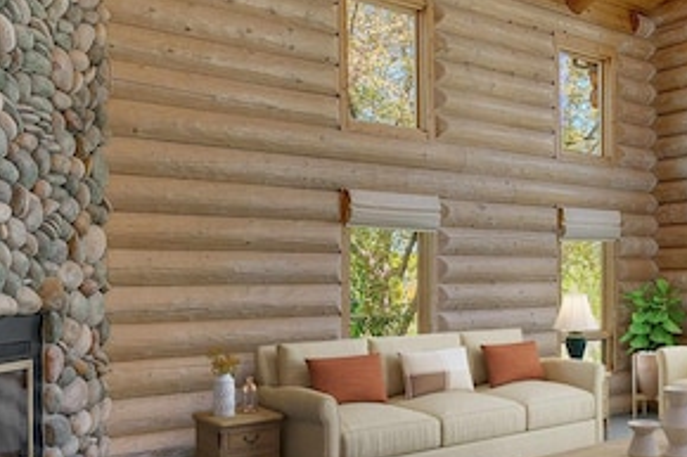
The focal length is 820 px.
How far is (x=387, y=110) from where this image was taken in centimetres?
668

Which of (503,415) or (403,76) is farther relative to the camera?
(403,76)

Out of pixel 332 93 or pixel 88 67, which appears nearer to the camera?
pixel 88 67

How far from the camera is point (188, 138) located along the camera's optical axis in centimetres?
551

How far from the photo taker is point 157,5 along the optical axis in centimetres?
541

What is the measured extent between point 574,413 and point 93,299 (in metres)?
3.39

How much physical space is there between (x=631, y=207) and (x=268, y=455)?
4832 mm

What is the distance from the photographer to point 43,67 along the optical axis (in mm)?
4537

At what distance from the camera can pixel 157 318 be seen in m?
5.38

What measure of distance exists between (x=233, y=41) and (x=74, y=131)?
138 centimetres

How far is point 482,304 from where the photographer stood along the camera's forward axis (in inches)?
275

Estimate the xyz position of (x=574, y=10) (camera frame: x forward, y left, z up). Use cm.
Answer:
(766, -224, 211)

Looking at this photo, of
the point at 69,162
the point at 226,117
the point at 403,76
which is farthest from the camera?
the point at 403,76

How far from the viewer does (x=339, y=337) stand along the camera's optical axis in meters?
6.19

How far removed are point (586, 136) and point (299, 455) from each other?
4610 mm

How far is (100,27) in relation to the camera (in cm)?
508

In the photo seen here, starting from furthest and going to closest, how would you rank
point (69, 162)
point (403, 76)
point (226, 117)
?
point (403, 76) → point (226, 117) → point (69, 162)

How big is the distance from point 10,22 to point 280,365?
258 cm

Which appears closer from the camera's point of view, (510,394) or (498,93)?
(510,394)

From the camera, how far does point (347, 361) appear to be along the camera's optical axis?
5.40 metres

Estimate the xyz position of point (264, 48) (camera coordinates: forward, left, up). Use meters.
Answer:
(5.86, 0.54, 1.28)

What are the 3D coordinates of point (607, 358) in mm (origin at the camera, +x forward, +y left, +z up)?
(7900, -2620, -1287)

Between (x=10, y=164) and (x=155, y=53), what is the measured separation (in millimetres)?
1446
